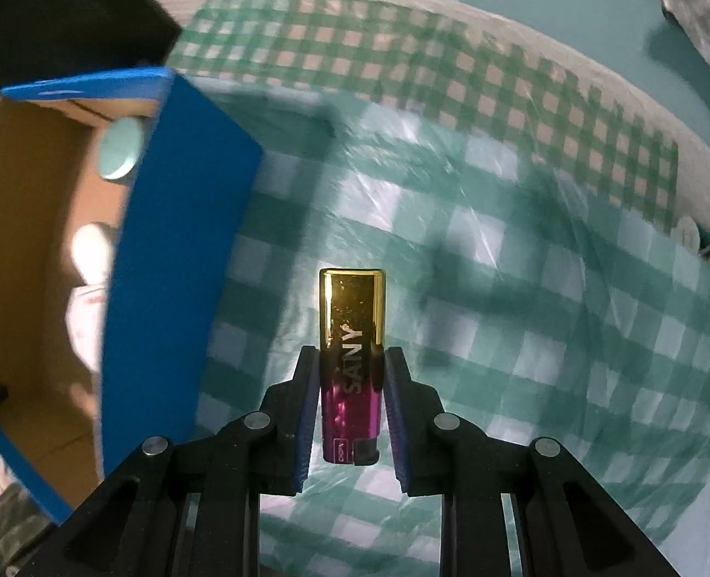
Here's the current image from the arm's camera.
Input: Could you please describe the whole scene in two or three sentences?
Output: A black two-fingered gripper is positioned around a shiny gold and magenta lighter, above a green-and-white checked covering. On the left is an open cardboard box with a blue outside and a few pale items inside. A second checked pattern, with smaller squares, runs along the top.
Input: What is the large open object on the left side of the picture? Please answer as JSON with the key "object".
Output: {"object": "cardboard box"}
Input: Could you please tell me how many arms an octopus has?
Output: An octopus has eight arms.
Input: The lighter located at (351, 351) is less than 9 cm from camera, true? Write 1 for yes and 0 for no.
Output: 0
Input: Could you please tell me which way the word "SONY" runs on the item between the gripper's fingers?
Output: The word is actually "SANY", and it runs lengthwise, reading upwards.
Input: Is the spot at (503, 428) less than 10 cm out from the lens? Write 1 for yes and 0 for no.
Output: 0
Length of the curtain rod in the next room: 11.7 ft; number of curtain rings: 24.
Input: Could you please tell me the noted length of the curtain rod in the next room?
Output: The curtain rod's noted length is 11.7 ft.
